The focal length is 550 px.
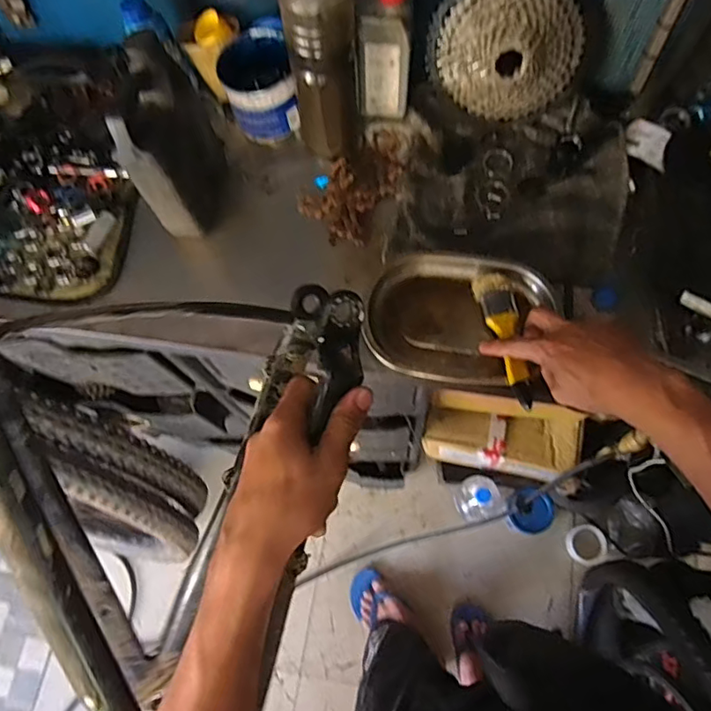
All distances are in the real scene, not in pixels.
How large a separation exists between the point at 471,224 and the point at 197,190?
0.336 metres

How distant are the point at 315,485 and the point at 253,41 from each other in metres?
0.593

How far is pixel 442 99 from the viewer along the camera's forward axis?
73.2cm

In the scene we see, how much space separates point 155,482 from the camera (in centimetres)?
98.0

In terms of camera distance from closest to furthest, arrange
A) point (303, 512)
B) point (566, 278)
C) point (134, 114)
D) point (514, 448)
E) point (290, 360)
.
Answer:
point (303, 512), point (290, 360), point (134, 114), point (566, 278), point (514, 448)

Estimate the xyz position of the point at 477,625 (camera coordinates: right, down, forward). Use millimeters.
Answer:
(282, 624, 1280)

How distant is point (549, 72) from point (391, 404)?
0.480m

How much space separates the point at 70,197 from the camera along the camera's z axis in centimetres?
73.0

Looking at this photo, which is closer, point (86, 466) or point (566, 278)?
point (566, 278)

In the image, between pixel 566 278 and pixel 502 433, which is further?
pixel 502 433

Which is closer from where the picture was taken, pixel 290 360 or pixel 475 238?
pixel 290 360

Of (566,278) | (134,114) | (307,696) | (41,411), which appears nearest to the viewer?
(134,114)

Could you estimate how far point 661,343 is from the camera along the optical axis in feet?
2.008

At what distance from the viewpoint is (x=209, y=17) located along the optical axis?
676 millimetres

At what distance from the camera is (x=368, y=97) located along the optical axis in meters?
0.707

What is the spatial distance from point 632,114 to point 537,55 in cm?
16.0

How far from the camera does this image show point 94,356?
73.4 centimetres

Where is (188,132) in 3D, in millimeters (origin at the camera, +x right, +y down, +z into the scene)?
(-186, -249, 619)

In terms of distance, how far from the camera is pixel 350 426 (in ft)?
1.288

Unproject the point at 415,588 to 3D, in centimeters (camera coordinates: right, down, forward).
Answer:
(14.5, 56.1, 133.1)

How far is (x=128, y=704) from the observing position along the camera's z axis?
1.180 ft

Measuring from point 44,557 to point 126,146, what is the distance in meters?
0.398

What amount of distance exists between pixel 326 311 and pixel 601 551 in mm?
1173
